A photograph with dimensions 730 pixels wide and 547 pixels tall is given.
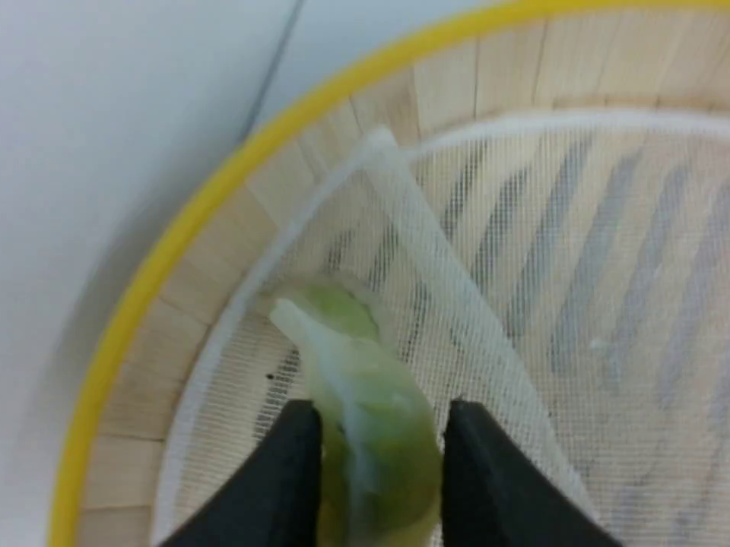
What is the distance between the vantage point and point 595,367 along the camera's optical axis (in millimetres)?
177

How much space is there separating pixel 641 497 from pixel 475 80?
0.369 ft

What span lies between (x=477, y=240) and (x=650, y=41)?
6.6 cm

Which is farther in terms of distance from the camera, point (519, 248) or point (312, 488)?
point (519, 248)

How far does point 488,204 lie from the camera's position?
0.614ft

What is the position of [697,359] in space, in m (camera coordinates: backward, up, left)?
(-0.175, -0.022, -0.085)

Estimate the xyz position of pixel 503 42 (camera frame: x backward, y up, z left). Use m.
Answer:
(-0.174, 0.058, -0.035)

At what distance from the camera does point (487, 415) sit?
109 mm

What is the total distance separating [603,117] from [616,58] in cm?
1.7

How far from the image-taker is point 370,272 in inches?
7.43

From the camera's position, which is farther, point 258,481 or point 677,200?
point 677,200

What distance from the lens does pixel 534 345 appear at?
18.0 centimetres

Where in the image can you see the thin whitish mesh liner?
(639, 303)

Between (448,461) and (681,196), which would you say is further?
(681,196)

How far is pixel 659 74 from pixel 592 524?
0.459 ft

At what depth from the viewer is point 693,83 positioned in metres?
0.18

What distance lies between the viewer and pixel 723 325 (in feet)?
0.58

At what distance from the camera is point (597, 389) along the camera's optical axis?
0.576 ft
